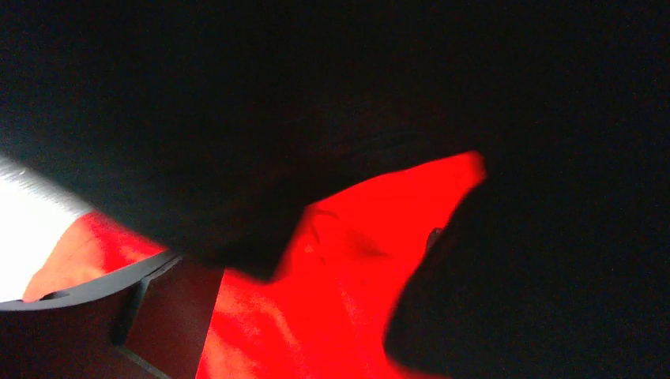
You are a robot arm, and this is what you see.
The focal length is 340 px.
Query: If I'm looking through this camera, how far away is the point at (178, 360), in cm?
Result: Around 10 centimeters.
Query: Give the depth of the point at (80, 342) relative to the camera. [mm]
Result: Around 63 millimeters.
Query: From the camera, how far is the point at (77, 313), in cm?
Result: Around 6 centimeters.
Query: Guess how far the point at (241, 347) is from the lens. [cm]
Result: Around 20 centimeters.
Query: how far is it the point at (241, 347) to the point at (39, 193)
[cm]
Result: Around 16 centimeters.
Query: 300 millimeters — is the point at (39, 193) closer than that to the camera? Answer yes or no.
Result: Yes.
